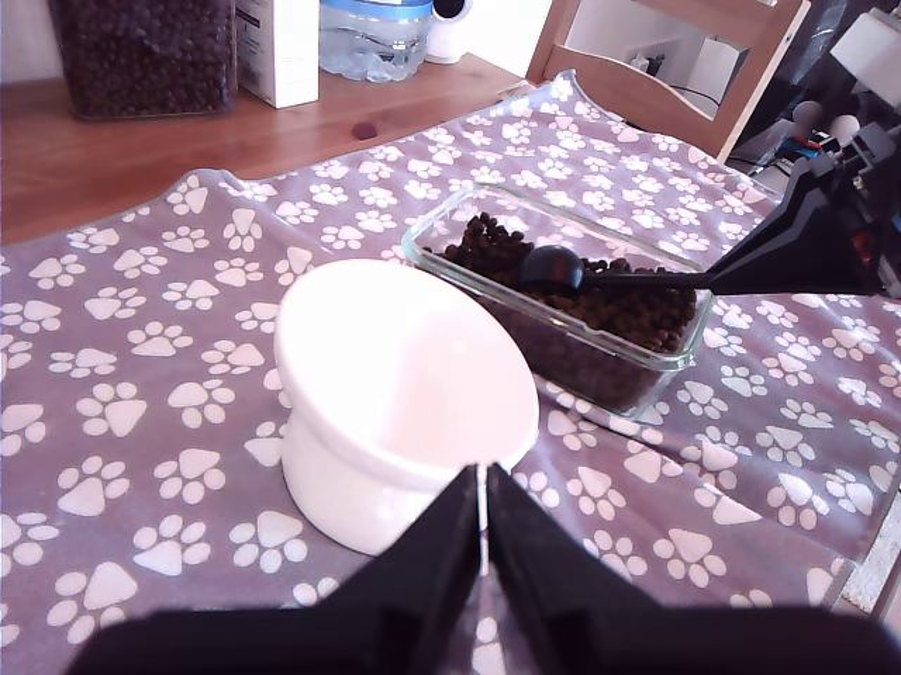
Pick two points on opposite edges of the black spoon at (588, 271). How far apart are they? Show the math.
Actual span ≈ 10.6 cm
Edges: (524, 262), (694, 288)
Span in the image = √((694 − 524)² + (288 − 262)²) = 172 px
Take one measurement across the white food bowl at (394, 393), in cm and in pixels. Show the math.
Actual span ≈ 13.0 cm
Edges: (280, 452), (492, 318)
Span in the image = √((492 − 280)² + (452 − 318)²) = 251 px
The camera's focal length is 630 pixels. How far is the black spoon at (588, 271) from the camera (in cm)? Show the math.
Distance = focal length × actual span / span in the image = 630 × 10.6 / 172 = 38.8 cm
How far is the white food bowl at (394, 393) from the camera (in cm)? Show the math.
Distance = focal length × actual span / span in the image = 630 × 13.0 / 251 = 32.6 cm
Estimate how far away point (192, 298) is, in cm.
40.7
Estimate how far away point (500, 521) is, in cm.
10.5
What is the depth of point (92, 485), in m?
0.30
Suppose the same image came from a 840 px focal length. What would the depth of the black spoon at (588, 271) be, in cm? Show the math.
Distance = focal length × actual span / span in the image = 840 × 10.6 / 172 = 51.8 cm
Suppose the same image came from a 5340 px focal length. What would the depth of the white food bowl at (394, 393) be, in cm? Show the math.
Distance = focal length × actual span / span in the image = 5340 × 13.0 / 251 = 276.6 cm
